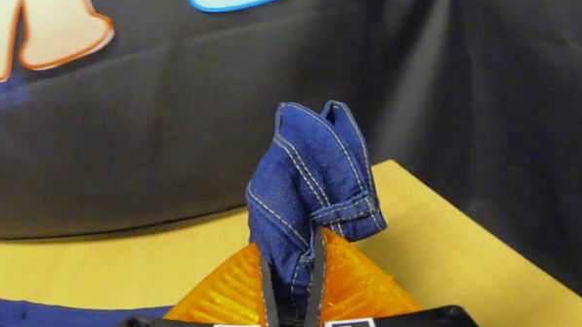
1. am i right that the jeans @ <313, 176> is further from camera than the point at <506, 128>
no
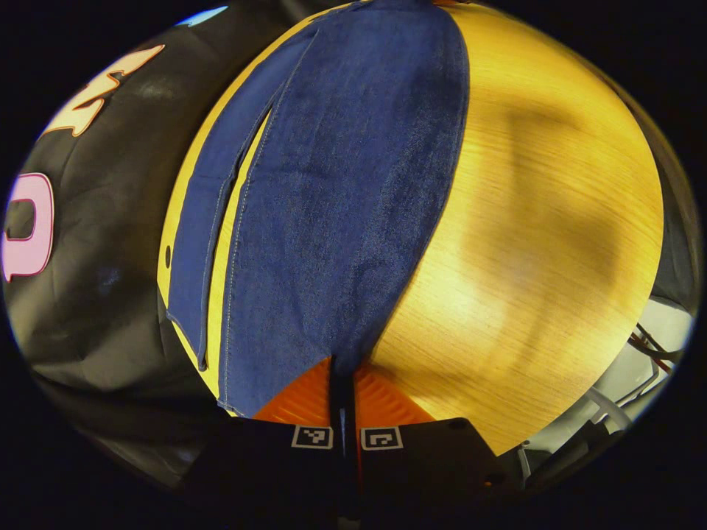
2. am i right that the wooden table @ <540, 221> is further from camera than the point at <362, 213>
no
